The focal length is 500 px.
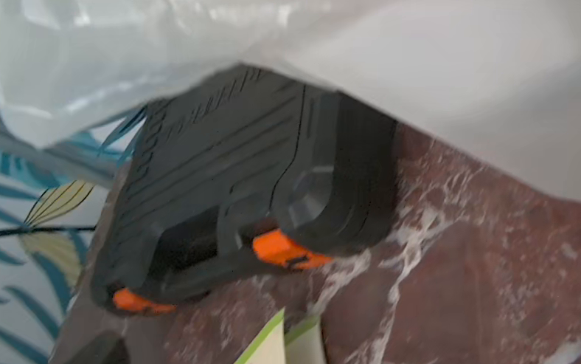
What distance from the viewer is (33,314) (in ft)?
2.94

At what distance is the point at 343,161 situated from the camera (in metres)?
0.34

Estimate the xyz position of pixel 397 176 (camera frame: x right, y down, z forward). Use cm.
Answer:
(8.5, -0.5, 38.6)

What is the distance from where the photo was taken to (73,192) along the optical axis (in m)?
0.97

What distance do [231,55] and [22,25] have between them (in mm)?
39

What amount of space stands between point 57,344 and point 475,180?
0.71 metres

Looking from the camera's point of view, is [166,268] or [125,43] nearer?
[125,43]

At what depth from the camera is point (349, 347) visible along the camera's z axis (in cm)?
37.5

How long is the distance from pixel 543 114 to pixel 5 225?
2.997ft

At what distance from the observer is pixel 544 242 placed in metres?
0.28

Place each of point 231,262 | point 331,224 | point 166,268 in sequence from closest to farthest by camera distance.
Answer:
point 331,224
point 231,262
point 166,268

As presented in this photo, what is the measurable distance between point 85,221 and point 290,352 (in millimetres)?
660

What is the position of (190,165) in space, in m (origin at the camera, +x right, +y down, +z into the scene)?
(-0.092, -0.020, 0.505)

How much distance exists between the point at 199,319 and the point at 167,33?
0.48 m

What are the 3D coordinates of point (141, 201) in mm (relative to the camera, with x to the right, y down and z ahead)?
(-151, 13, 564)

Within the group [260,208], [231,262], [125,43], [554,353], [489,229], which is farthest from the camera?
[231,262]

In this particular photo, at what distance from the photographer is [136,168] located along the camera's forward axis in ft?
2.03

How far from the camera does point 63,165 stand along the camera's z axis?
953mm

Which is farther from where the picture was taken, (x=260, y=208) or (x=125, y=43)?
(x=260, y=208)

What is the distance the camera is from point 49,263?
0.92m

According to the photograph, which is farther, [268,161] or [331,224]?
[268,161]

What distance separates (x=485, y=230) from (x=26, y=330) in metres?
0.79

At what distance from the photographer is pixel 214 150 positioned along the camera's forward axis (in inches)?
18.69
